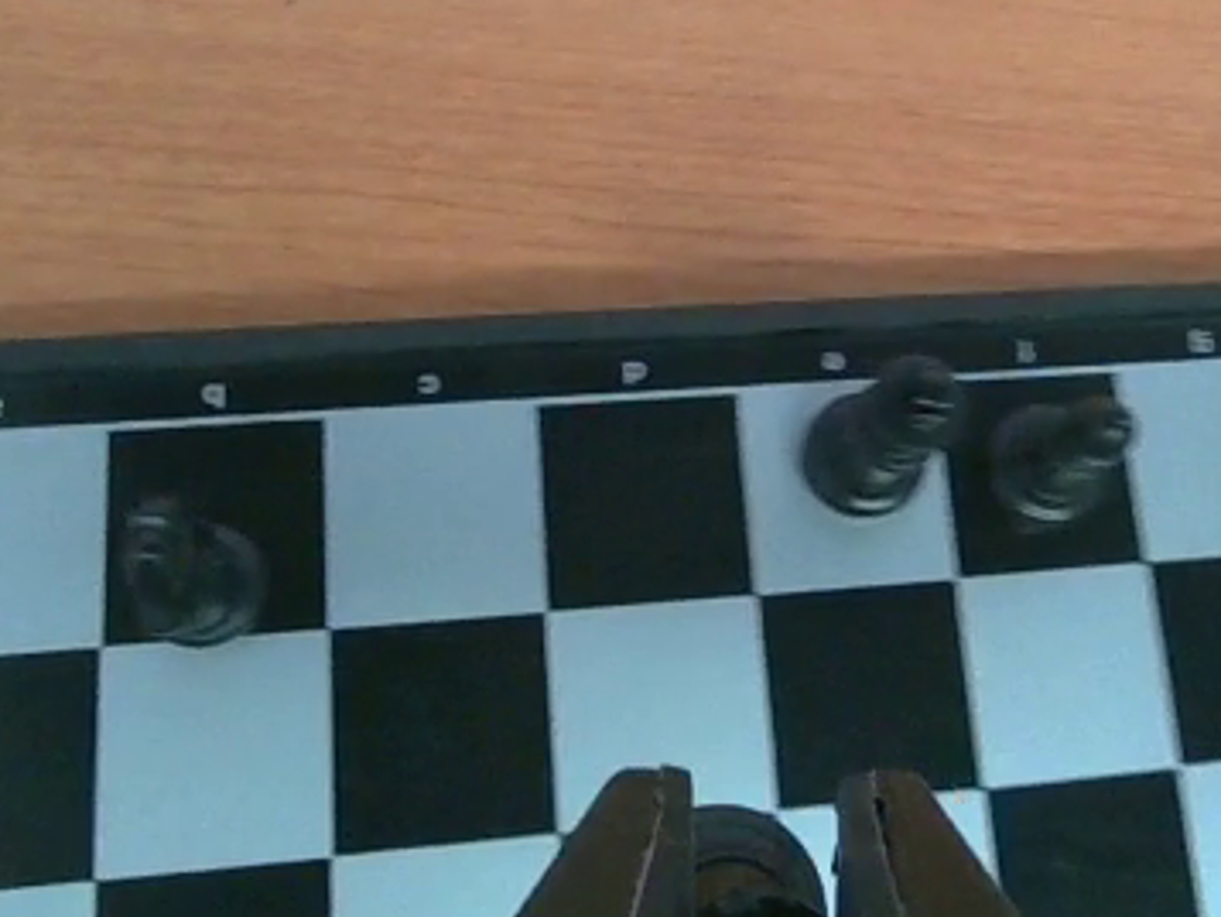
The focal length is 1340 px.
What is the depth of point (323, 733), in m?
0.190
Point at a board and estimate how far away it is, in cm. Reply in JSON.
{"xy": [104, 905], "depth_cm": 18.1}
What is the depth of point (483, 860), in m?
0.188
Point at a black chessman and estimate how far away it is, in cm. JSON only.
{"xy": [873, 443], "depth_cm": 18.5}
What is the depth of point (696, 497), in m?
0.206
